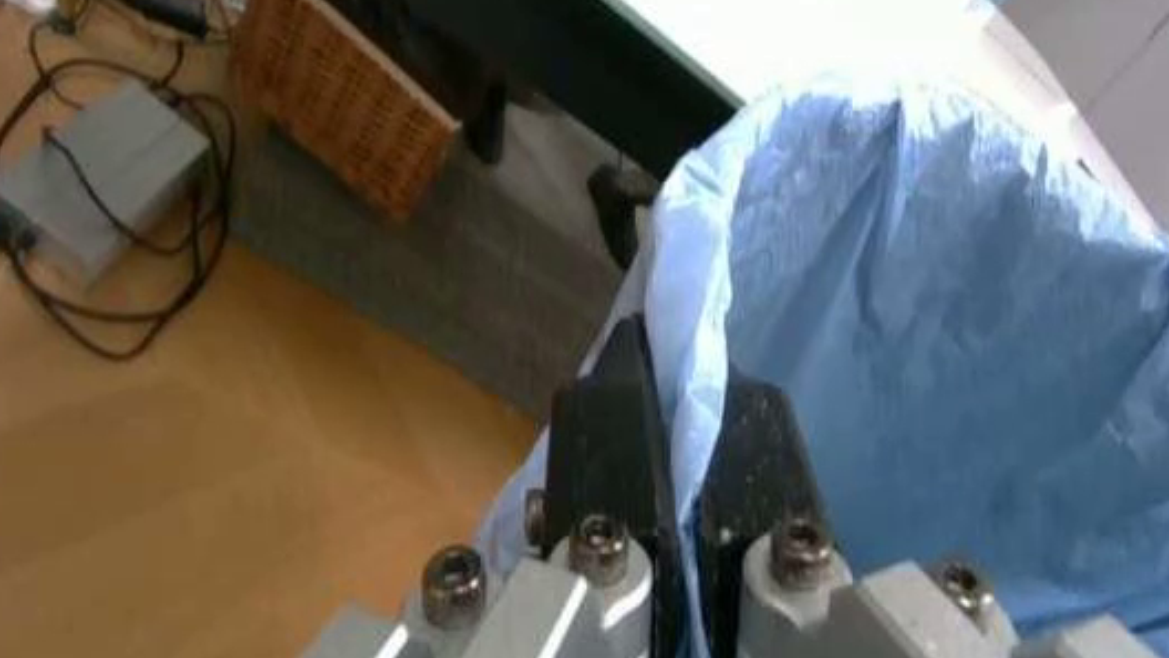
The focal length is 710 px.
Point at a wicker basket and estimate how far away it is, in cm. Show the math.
Position in the image: (311, 72)
Edges: (290, 132), (369, 43)
Apparent size = sqrt((369 - 290)**2 + (132 - 43)**2) = 119 px
Physical size ~ 16.5 cm
Distance = focal length * physical size / apparent size = 710 * 16.5 / 119 = 98.4 cm
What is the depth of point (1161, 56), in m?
1.397
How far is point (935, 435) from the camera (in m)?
0.219
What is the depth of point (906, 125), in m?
0.173
